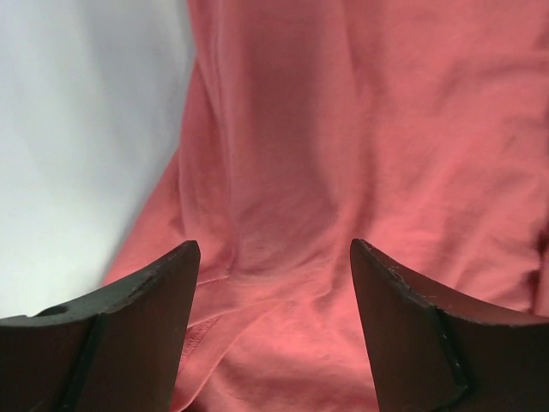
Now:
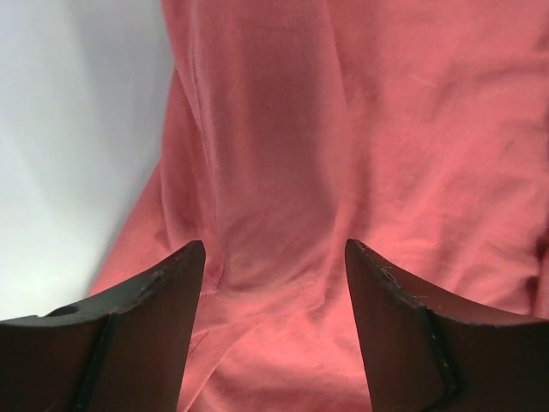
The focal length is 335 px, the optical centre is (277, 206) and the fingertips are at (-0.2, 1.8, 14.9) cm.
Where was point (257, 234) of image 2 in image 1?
[270, 219]
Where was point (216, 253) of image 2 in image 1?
[229, 238]
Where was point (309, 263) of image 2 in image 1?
[318, 250]
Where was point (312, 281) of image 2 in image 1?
[320, 268]
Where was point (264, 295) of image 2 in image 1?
[275, 279]
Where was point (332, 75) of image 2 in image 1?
[343, 69]
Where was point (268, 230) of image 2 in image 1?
[279, 215]
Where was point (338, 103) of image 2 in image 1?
[348, 96]
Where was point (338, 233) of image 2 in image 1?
[345, 222]
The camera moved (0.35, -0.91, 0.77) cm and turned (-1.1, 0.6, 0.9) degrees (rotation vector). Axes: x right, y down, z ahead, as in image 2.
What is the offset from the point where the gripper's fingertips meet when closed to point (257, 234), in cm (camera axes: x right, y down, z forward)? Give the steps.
Same point in image 1: (270, 219)
Lens distortion: small
Without the rotation = (270, 219) rotated by (1.1, -0.6, -0.9) degrees = (267, 213)
Shift in y = 213 - 234 = -21 px
Pixels from centre = 213 - 206 = 7 px
Depth = (focal length * move down - pixels from centre * move ahead) / shift = (335 * (-0.91) - 7 * 0.77) / (-21) = (-304.85 - 5.39) / (-21) = -310.24 / (-21) = 14.8 cm
Right of the camera = (x - centre x) * depth / focal length = (257 - 277) * 14.8 / 335 = -0.9 cm
Down from the camera = (y - centre y) * depth / focal length = (234 - 206) * 14.8 / 335 = 1.2 cm
From the fingertips = (right, down, depth) - fingertips = (-0.9, 1.2, 14.8) - (-0.2, 1.8, 14.9) = (-0.7, -0.6, -0.1) cm
Is that point where the fingertips would close? yes
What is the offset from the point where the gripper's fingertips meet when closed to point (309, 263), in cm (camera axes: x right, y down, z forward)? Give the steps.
Same point in image 1: (318, 250)
Lens distortion: small
Without the rotation = (318, 250) rotated by (1.1, -0.6, -0.9) degrees = (315, 243)
Shift in y = 243 - 263 = -20 px
Pixels from centre = 243 - 206 = 37 px
Depth = (focal length * move down - pixels from centre * move ahead) / shift = (335 * (-0.91) - 37 * 0.77) / (-20) = (-304.85 - 28.49) / (-20) = -333.34 / (-20) = 16.7 cm
Right of the camera = (x - centre x) * depth / focal length = (309 - 277) * 16.7 / 335 = 1.6 cm
Down from the camera = (y - centre y) * depth / focal length = (263 - 206) * 16.7 / 335 = 2.8 cm
From the fingertips = (right, down, depth) - fingertips = (1.6, 2.8, 16.7) - (-0.2, 1.8, 14.9) = (1.8, 1.0, 1.8) cm
Is that point where the fingertips would close? no
